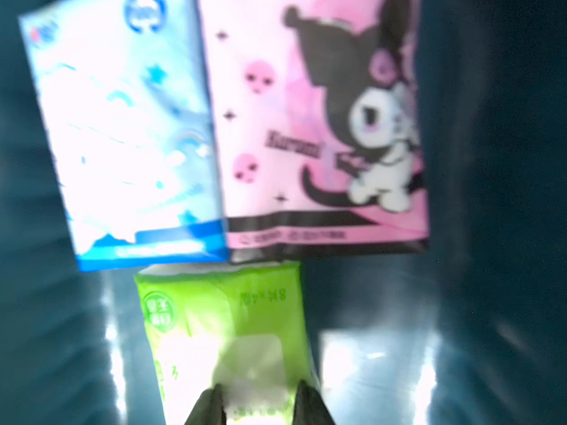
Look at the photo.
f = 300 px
The lime-green pack at [224, 324] is the target. How far do I shift sideways and vertically to align (inches)? Round it. Answer: left by 0 inches, then up by 1 inch
Looking down the gripper's axis, how far ahead of the tips is the blue pack at [126, 127] (inches)? Round it. Answer: 1 inch
Distance between end-effector fingertips and the pink Kuromi pack at [317, 104] (inches)? Round it. Answer: 3 inches
Looking down from my wrist, is the blue pack at [126, 127] off to my left? Write 1 for yes and 0 for no. Answer: 1
